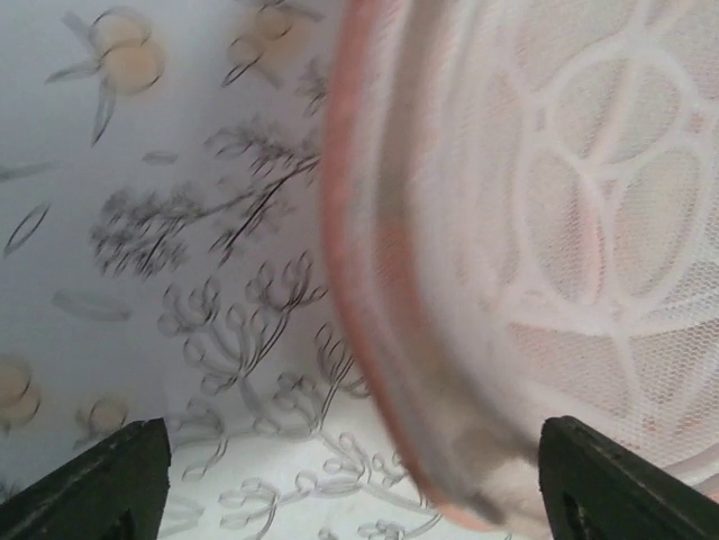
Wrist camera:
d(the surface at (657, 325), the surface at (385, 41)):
11.0 centimetres
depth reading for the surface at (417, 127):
11.3 centimetres
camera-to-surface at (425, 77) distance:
11.2 centimetres
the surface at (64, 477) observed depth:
6.6 centimetres
